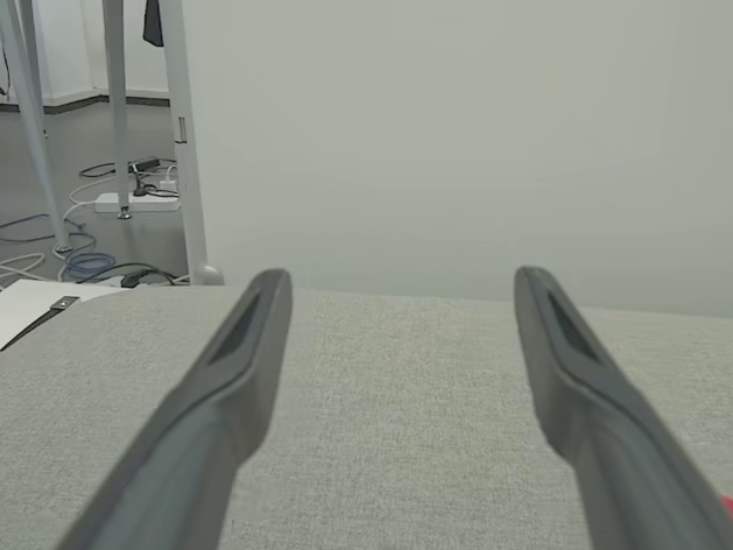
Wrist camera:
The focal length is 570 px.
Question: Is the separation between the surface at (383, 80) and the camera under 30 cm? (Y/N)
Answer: N

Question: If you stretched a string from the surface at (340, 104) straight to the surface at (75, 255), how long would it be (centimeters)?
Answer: Roughly 102.1 cm

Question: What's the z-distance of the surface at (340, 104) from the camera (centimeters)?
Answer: Roughly 69.1 cm

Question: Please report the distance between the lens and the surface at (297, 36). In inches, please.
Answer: Roughly 26.1 in

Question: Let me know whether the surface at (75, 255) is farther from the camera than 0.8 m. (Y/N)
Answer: Y

